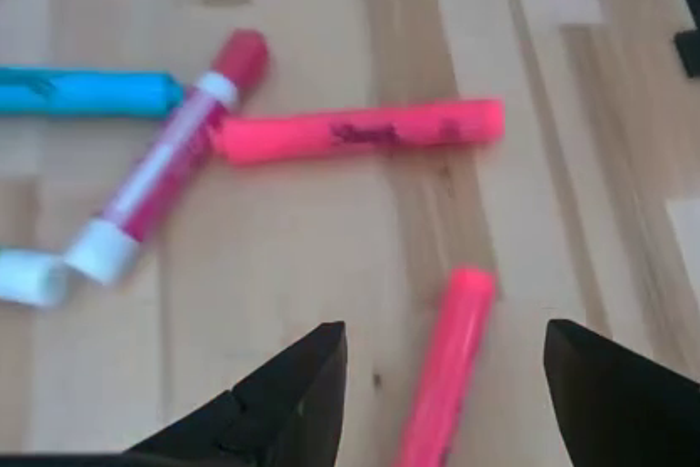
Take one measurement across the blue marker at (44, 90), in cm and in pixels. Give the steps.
Physical span ≈ 1.8 cm
Edge pixels: (44, 112), (45, 67)
Apparent span = √((45 - 44)² + (112 - 67)²) = 45 px
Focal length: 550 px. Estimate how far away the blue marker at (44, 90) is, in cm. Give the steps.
Depth = focal length · physical span / apparent span = 550 · 1.8 / 45 = 22.0 cm
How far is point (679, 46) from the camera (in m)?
0.282
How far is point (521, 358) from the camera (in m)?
0.218
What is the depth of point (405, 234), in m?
0.228
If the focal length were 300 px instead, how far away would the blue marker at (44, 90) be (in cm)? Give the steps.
Depth = focal length · physical span / apparent span = 300 · 1.8 / 45 = 12.0 cm
